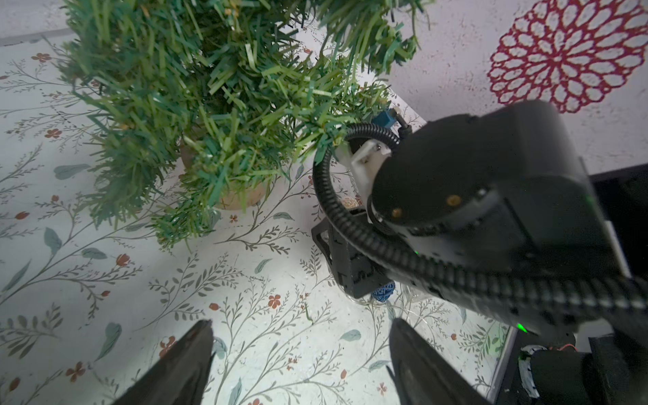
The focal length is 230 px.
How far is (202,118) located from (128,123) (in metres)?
0.04

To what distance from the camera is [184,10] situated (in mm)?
105

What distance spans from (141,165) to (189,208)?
0.04 metres

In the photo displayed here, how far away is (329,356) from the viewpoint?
24.5 centimetres

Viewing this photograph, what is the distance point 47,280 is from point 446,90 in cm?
66.4

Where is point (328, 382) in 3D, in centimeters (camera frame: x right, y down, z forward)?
(0.4, 17.2, 23.6)

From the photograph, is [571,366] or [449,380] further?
[571,366]

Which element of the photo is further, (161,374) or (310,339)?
(310,339)

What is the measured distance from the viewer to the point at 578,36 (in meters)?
0.36

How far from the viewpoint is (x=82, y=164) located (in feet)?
0.78

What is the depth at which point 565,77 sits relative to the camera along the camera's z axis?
0.39 meters

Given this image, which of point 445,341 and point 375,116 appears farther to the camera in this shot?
point 445,341

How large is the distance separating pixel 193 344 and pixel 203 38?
13.1 centimetres

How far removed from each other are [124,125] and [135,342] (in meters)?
0.18

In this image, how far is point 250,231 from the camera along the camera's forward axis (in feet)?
0.88

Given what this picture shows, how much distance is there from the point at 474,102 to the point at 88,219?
2.087 feet

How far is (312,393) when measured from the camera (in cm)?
22.7

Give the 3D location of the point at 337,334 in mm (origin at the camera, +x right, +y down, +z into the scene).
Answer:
(13, 137, 257)

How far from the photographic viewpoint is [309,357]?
238mm

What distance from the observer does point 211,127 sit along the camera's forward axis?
118 mm

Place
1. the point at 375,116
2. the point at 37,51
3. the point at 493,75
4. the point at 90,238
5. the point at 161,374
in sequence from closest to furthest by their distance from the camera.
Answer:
1. the point at 161,374
2. the point at 375,116
3. the point at 90,238
4. the point at 37,51
5. the point at 493,75

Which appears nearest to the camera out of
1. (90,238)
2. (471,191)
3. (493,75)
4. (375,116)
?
(471,191)

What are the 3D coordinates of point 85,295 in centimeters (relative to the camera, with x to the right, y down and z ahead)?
(-22.0, 8.1, 19.5)
